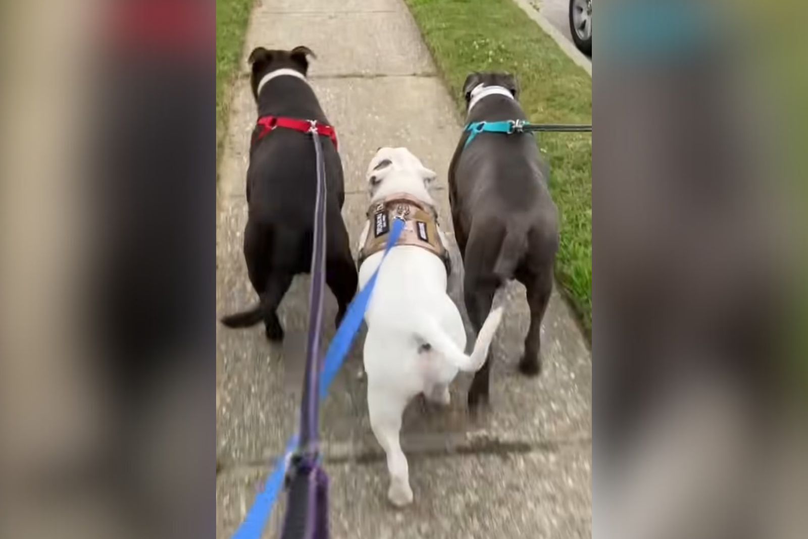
Before the grasp: does the black dog at (502, 215) fit within a 0.4m grip aperture?
a) Yes b) No
a
